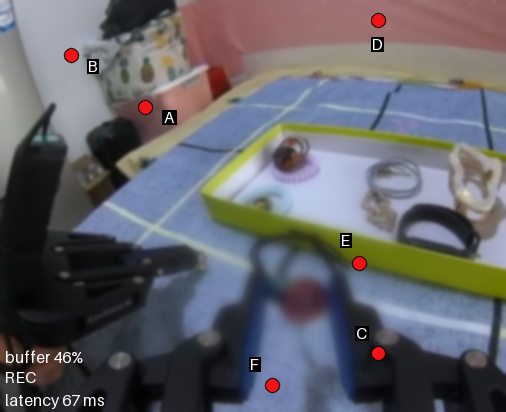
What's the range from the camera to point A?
142.6 cm
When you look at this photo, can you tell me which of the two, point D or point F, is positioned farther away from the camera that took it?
point D
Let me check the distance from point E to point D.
138.7 cm
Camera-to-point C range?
6.8 cm
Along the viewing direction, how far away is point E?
20.7 cm
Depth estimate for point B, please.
131.2 cm
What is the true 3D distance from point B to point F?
184.7 cm
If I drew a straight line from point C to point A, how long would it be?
158.6 cm
